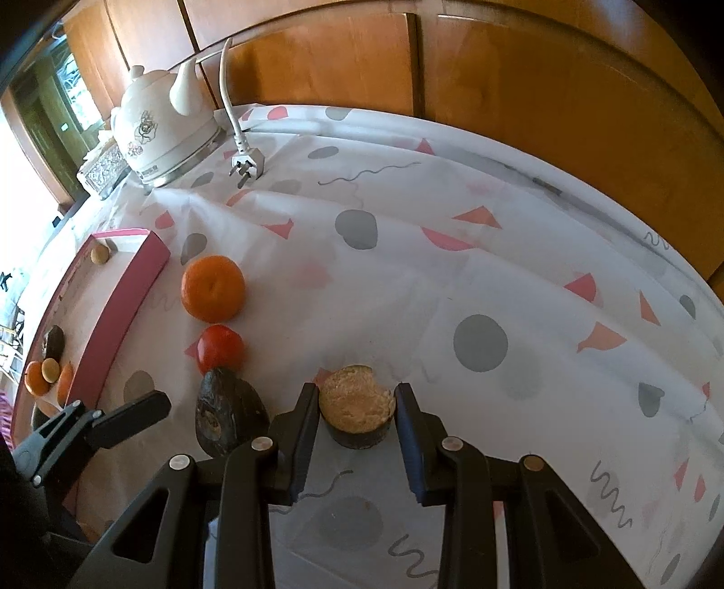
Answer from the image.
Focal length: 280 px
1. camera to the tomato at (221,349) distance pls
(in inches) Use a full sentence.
Seen from the camera, the tomato at (221,349) lies at a depth of 5.2 inches.
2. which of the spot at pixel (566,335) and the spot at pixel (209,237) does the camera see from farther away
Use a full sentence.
Between the spot at pixel (209,237) and the spot at pixel (566,335), the one that lies farther from the camera is the spot at pixel (209,237).
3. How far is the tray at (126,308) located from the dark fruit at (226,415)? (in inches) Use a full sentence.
Measured in 3D, the distance from the tray at (126,308) to the dark fruit at (226,415) is 5.6 inches.
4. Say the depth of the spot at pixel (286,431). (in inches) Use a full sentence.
From the lens, the spot at pixel (286,431) is about 3.3 inches away.
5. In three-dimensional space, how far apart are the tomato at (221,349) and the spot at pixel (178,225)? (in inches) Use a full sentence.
The tomato at (221,349) and the spot at pixel (178,225) are 6.4 inches apart.
